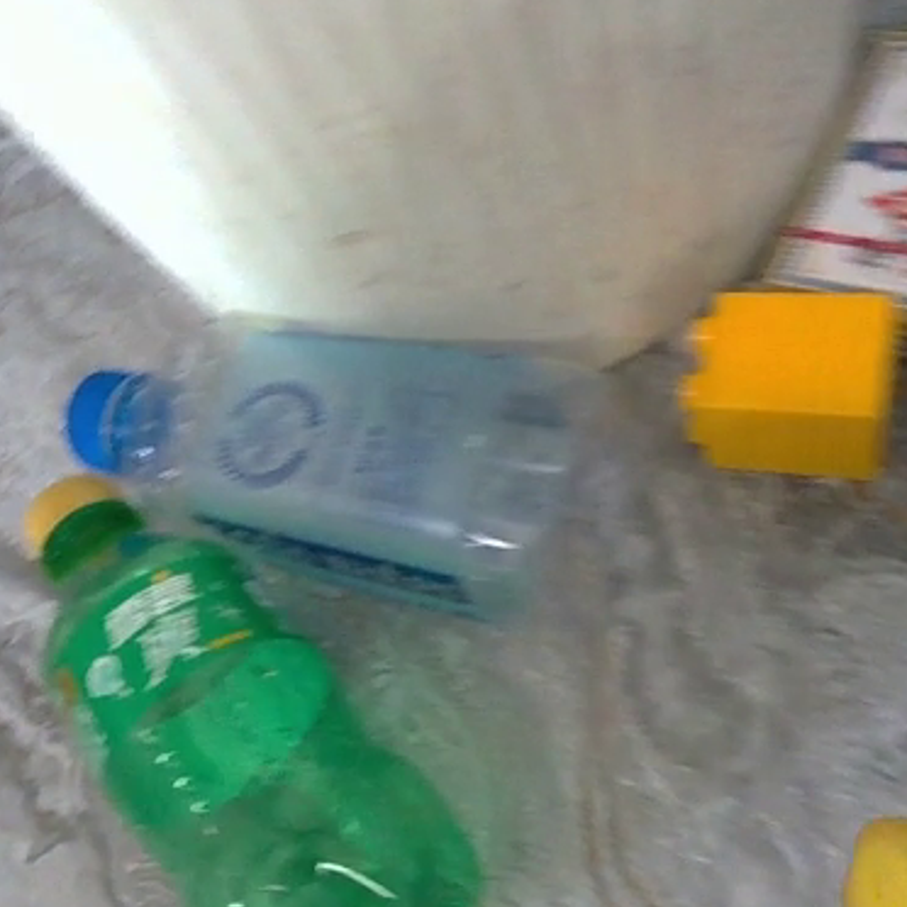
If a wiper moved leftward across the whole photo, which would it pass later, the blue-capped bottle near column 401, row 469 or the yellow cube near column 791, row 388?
the blue-capped bottle
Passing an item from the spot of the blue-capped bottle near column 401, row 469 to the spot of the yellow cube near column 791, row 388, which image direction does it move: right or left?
right
